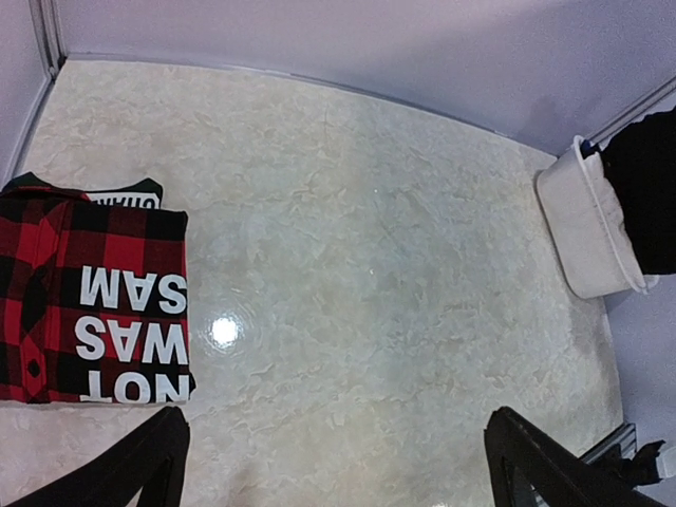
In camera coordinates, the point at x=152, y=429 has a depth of 76 mm.
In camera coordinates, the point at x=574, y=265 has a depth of 612 mm.
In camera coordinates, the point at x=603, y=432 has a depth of 545 mm.
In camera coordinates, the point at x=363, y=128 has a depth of 560 mm.
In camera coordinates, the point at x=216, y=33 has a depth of 459 mm.
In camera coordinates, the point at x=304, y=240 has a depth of 443 mm.
